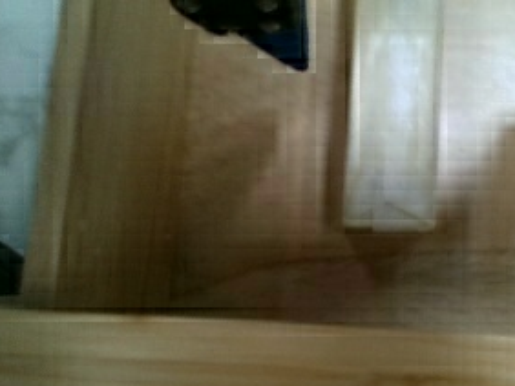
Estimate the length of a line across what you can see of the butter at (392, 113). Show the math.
True size ~ 3.0 cm
Endpoints: (350, 112), (439, 116)
Apparent size = sqrt((439 - 350)**2 + (116 - 112)**2) = 89 px
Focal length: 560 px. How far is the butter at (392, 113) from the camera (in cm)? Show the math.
Distance = focal length * true size / apparent size = 560 * 3.0 / 89 = 18.9 cm
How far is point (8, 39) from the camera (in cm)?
26.2
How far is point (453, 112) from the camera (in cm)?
22.2
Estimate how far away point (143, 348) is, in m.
0.12
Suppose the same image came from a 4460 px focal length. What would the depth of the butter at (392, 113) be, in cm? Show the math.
Distance = focal length * true size / apparent size = 4460 * 3.0 / 89 = 150.3 cm
